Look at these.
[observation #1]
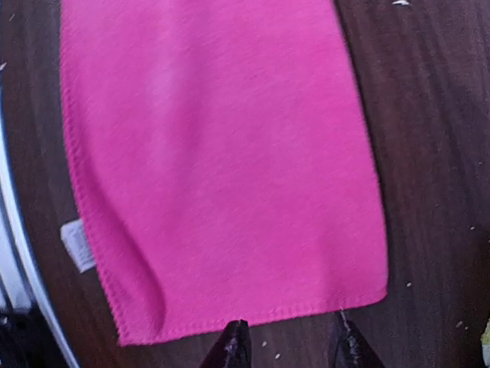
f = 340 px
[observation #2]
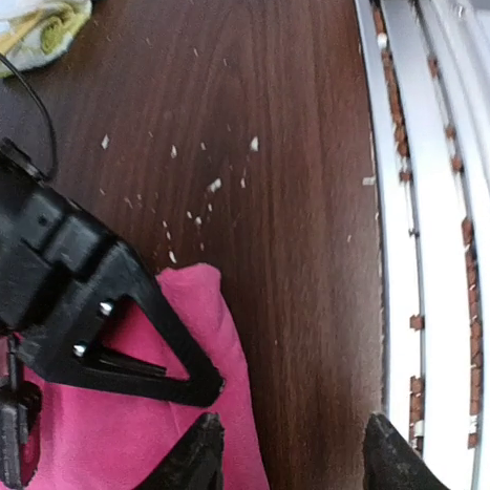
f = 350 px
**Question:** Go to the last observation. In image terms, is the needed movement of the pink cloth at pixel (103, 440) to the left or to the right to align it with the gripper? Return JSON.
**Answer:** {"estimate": "right"}

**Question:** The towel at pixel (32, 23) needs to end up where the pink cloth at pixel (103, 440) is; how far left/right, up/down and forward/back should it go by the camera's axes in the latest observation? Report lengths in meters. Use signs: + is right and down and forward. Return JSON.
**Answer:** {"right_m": 0.154, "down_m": 0.328, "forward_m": -0.084}

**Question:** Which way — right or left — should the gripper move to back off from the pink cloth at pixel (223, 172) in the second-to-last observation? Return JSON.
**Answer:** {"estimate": "right"}

